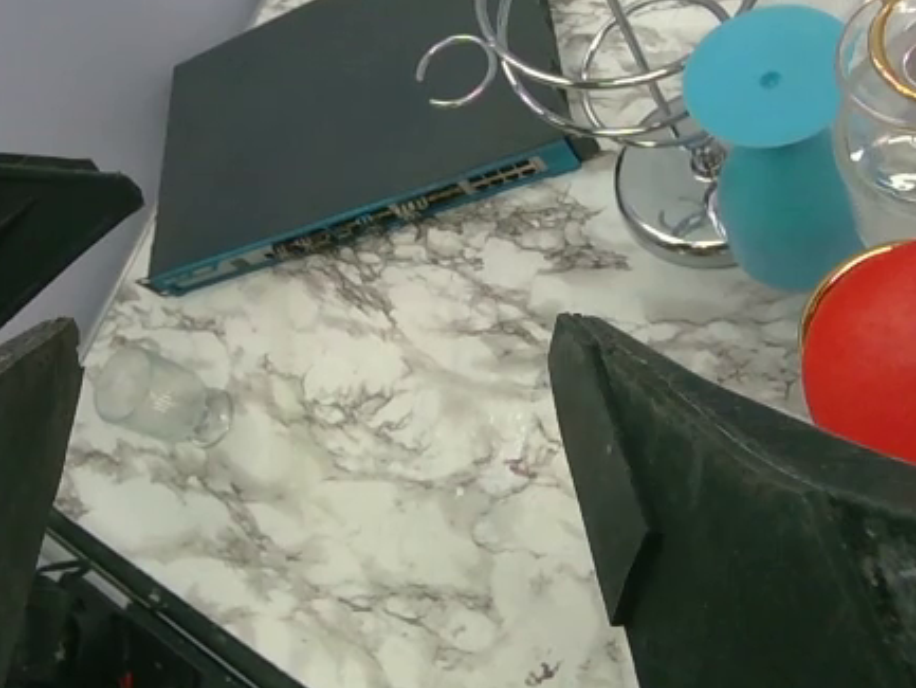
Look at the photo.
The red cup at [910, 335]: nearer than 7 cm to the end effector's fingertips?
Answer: No
